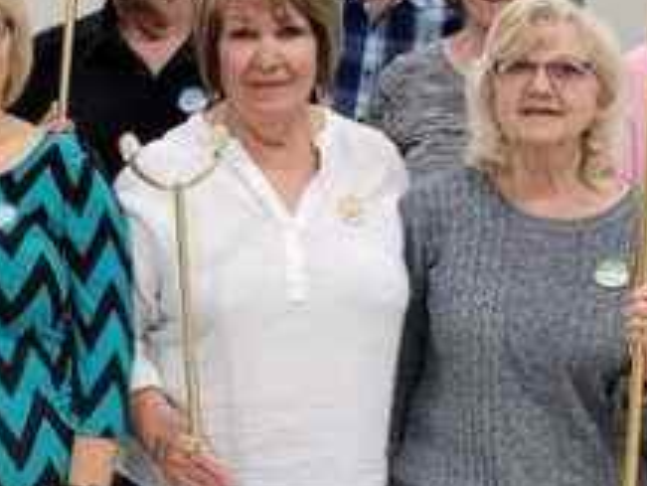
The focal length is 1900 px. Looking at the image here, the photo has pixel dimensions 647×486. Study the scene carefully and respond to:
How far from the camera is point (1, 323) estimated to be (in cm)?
240

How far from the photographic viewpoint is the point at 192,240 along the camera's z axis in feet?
8.09

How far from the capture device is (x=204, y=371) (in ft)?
8.09

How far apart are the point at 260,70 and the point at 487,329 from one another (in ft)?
1.45

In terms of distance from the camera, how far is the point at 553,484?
96.3 inches

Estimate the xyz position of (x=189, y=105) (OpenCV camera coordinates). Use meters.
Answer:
(-0.21, -0.22, 3.02)

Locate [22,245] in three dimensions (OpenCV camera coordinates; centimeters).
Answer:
(-38, 0, 237)

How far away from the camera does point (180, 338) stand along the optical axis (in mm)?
2500

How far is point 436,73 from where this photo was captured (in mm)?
3117

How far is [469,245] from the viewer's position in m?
2.47

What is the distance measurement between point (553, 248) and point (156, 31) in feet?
3.16

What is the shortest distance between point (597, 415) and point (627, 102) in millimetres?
470

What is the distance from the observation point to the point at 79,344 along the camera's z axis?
2.45 m

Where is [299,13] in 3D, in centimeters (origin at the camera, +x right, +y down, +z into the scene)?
(-3, -30, 251)

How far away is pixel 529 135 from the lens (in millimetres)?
2435

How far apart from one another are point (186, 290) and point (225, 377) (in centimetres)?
13

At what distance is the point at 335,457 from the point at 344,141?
43cm
